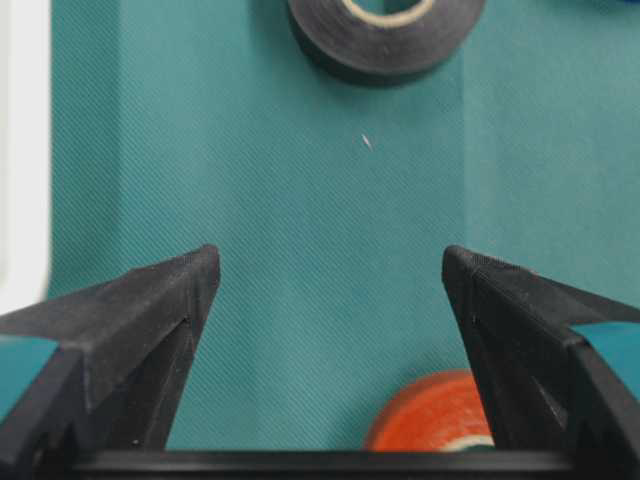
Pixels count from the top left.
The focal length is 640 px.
depth excess of the spot at column 199, row 126 over the spot at column 85, row 412 = 12.9 centimeters
the spot at column 442, row 83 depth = 23.4 centimeters
the spot at column 453, row 144 depth (from camera) = 23.2 centimeters
